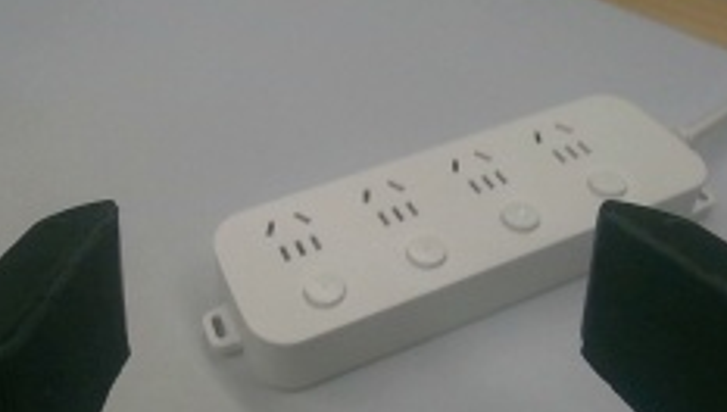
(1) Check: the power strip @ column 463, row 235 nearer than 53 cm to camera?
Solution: Yes
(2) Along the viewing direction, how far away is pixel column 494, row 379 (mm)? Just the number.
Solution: 261
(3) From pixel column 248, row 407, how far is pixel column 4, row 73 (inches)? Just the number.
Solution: 10.7
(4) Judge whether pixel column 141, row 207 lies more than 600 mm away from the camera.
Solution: No
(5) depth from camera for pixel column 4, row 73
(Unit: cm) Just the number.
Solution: 38.5
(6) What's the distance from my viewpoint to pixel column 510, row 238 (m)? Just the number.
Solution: 0.266
